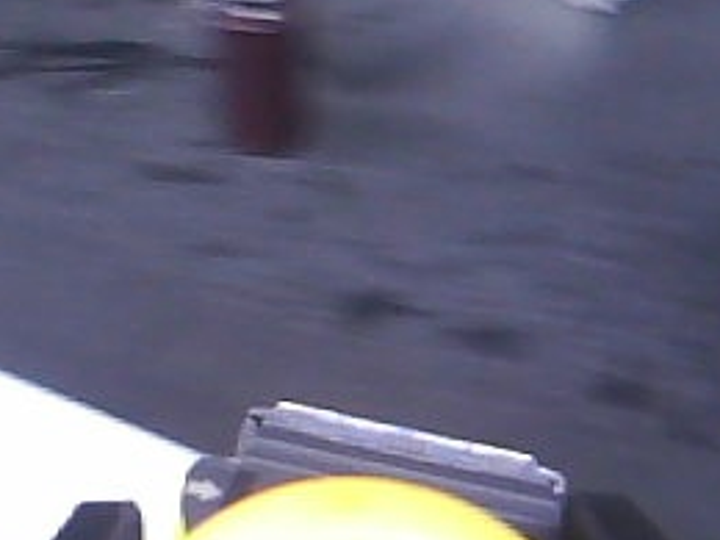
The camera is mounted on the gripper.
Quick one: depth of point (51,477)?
Approximately 32.3 cm.
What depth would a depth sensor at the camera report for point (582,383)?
Its depth is about 37.8 cm.
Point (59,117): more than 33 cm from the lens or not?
Yes.
